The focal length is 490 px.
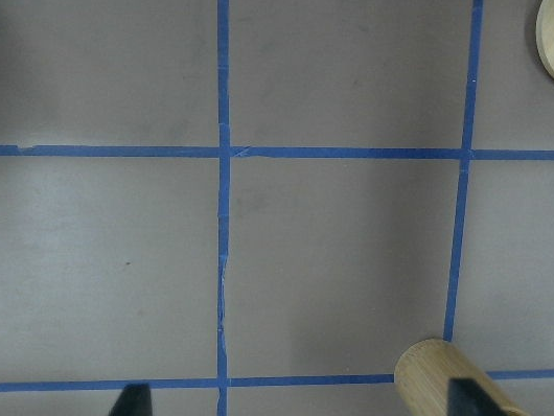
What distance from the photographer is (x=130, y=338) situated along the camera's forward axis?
0.481 m

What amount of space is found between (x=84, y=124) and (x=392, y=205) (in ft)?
0.995

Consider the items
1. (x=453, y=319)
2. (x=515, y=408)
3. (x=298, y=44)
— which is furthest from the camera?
(x=453, y=319)

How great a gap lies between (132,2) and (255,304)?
12.01 inches

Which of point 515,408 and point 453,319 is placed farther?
point 453,319

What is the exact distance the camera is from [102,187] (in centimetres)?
45.3

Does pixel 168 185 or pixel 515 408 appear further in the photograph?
pixel 168 185

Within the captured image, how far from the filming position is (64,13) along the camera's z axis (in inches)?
16.72

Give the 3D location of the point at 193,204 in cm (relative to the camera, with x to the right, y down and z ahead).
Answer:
(-8.0, -0.4, 46.5)

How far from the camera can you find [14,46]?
425mm

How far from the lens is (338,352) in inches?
19.92

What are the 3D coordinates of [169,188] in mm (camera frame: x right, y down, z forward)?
(-102, -18, 460)

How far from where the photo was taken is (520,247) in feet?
1.660

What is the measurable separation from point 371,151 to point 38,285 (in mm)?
348

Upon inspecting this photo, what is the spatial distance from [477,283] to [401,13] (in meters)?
0.279

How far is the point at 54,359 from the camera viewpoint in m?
0.477

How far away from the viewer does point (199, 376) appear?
1.624ft

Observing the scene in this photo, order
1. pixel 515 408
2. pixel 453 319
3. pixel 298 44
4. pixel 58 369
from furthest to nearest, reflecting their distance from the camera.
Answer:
1. pixel 453 319
2. pixel 58 369
3. pixel 298 44
4. pixel 515 408

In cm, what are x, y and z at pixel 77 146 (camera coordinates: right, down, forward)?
(-18.4, -5.7, 44.5)

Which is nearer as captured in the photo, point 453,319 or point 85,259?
point 85,259

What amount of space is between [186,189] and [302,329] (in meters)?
0.185

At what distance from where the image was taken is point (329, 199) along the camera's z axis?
18.79 inches

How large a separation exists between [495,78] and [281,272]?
27.8cm
